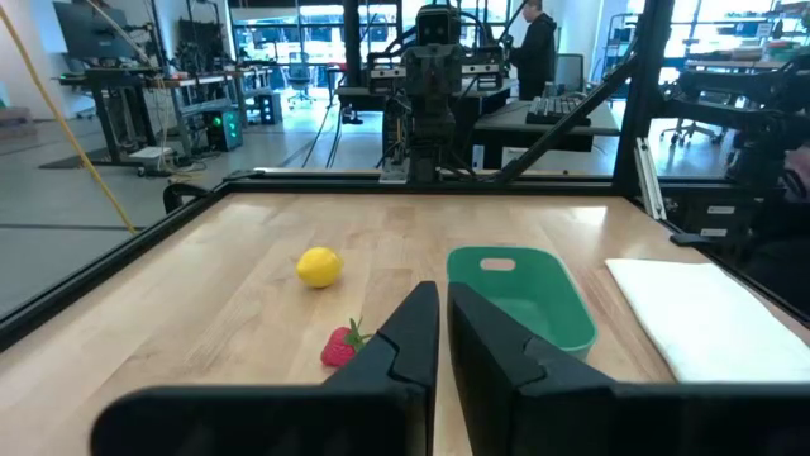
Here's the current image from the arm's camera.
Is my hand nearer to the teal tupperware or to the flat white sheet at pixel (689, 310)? the teal tupperware
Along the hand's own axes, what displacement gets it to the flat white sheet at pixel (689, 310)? right: 255 mm, down: 146 mm, forward: 240 mm
